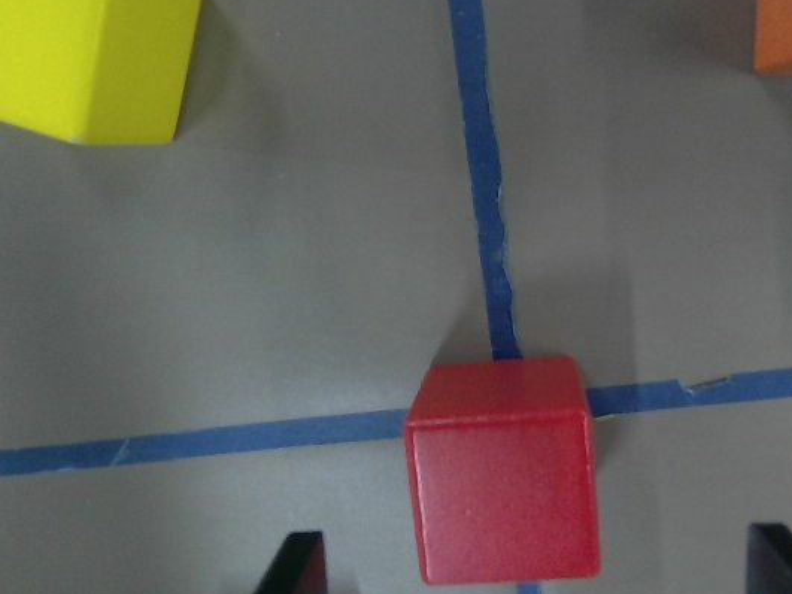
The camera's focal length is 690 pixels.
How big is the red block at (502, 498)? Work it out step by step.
Real size ≈ 6.4 cm
Endpoints: (494, 363), (507, 581)
Size in the image = √((507 - 494)² + (581 - 363)²) = 218 px
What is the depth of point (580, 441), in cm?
17.9
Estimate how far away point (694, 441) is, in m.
0.228
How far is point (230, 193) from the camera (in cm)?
22.1
